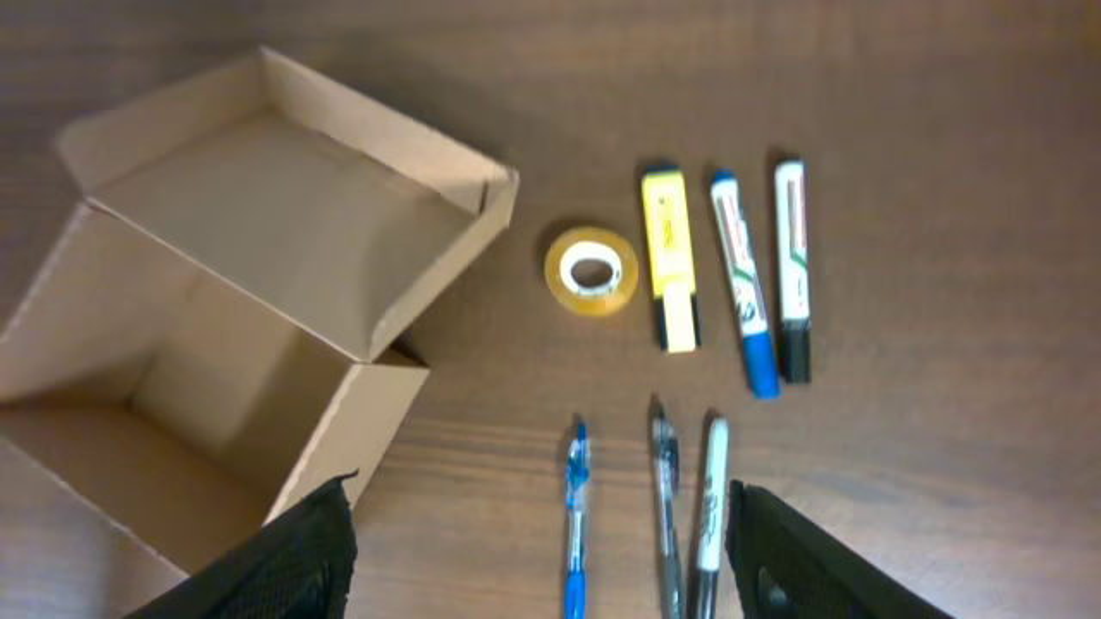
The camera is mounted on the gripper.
Any idea how far the box at (284, 215) is from the tape roll at (587, 243)? Spell it out.
=> One hundred seventy-nine millimetres.
the tape roll how wide
Spell it out.
=> Fifty-six millimetres.
